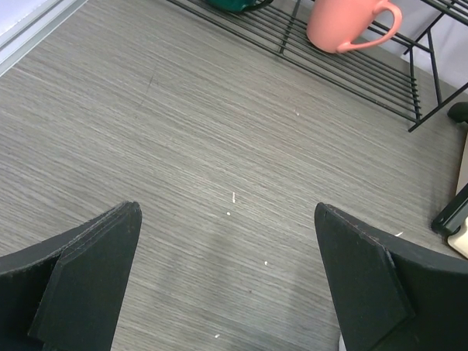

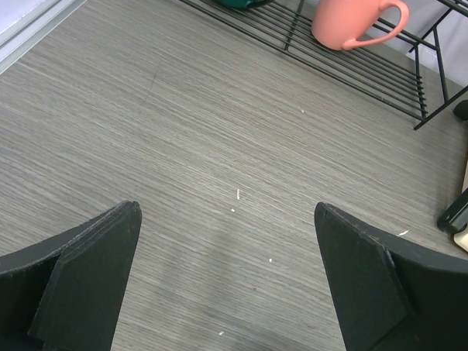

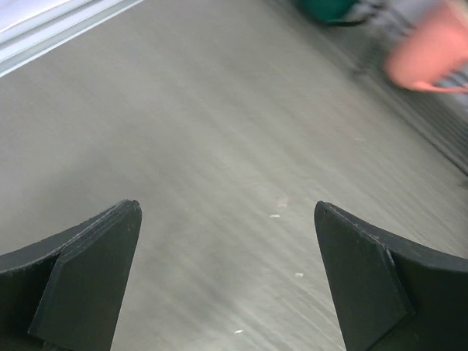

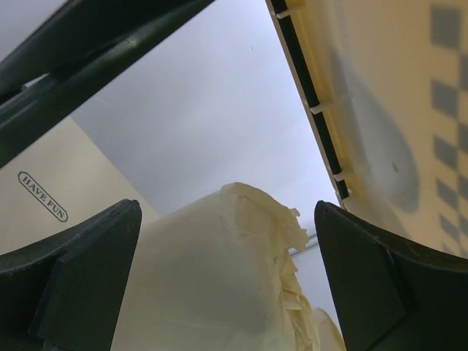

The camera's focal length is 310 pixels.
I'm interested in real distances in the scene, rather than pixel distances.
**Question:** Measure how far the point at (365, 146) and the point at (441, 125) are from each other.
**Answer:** Around 118mm

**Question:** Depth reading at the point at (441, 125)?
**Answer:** Around 123mm

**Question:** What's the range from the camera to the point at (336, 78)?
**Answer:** Around 234mm

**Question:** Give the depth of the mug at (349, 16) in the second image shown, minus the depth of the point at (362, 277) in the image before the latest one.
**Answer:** 259mm

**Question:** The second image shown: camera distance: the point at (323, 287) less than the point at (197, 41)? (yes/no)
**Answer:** Yes

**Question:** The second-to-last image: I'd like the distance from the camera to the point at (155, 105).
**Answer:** Around 274mm

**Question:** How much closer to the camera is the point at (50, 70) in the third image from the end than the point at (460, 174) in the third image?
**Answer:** 118mm

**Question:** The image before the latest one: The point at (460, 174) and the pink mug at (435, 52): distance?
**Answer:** Around 169mm

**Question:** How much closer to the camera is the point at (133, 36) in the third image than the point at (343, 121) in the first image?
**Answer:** 87mm

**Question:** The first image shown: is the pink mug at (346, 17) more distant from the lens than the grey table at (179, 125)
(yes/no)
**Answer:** Yes

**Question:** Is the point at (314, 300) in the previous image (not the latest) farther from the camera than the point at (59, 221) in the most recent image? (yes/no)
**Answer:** Yes

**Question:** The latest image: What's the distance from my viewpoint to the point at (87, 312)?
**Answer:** Around 91mm

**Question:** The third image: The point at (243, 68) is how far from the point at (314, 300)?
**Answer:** Around 242mm

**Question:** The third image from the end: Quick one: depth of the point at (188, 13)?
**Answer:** Around 377mm

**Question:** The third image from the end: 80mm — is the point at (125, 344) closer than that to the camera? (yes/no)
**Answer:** No

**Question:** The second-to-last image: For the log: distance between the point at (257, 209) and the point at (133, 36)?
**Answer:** Around 205mm

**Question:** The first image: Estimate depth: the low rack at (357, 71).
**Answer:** Around 425mm

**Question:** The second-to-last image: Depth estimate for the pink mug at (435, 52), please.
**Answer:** Around 349mm

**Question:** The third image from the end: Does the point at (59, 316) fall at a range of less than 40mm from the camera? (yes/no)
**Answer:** No

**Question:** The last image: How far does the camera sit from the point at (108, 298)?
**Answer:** Around 108mm

